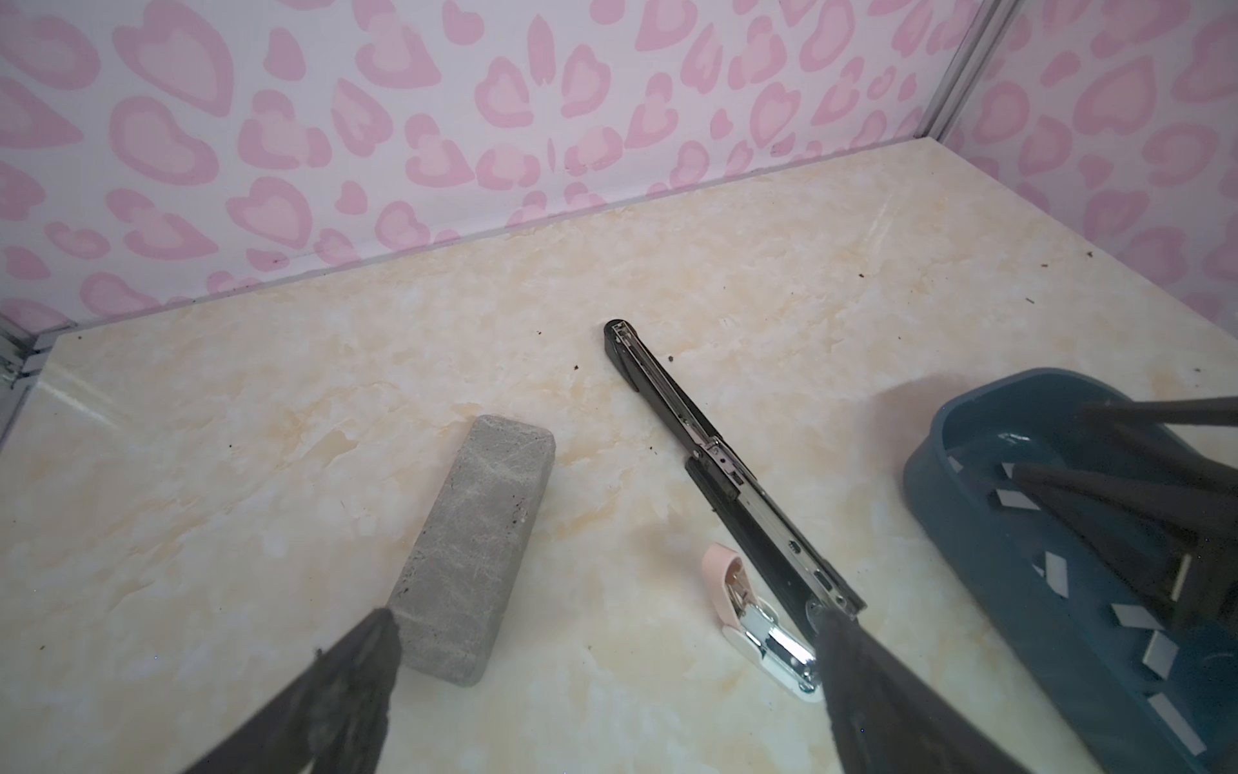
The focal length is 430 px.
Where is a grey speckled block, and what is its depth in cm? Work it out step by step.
Location: (458, 578)
Opposite edges: (422, 530), (520, 563)
Size in pixels = sqrt((520 - 422)^2 + (563 - 530)^2) = 103 px
Actual size ≈ 6.9 cm
Distance = focal length * actual size / size in pixels = 430 * 6.9 / 103 = 28.8 cm
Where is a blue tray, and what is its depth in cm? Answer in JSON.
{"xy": [1012, 420], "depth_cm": 35.1}
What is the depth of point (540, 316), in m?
0.447
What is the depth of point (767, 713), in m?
0.262
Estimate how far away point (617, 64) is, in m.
0.472
